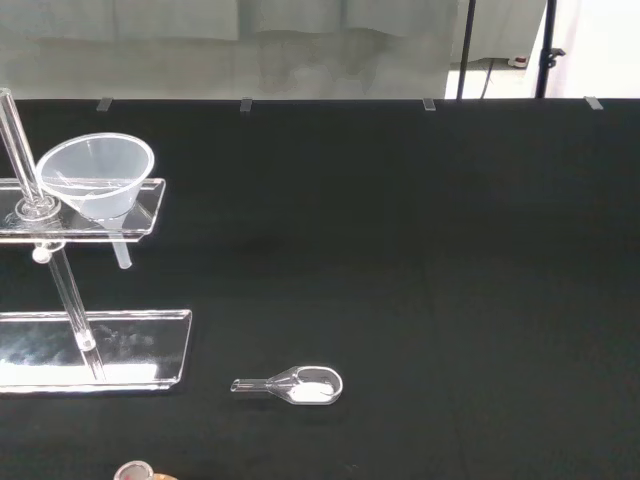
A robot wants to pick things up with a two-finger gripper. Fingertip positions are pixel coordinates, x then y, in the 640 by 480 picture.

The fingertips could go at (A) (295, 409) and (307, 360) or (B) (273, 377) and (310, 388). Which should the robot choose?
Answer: A

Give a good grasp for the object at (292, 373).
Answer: [[305, 360], [307, 406]]

